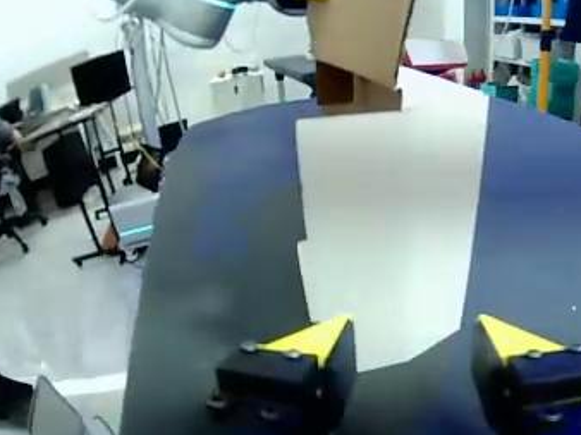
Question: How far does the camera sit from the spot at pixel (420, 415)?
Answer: 15.3 cm

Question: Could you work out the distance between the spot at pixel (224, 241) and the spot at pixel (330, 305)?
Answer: 19.0 cm

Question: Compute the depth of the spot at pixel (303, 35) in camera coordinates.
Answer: 285.1 cm

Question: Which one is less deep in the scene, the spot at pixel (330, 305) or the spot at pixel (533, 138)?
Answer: the spot at pixel (330, 305)

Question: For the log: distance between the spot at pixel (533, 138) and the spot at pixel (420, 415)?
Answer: 49.2 cm

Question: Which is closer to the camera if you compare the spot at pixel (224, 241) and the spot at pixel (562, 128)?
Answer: the spot at pixel (224, 241)

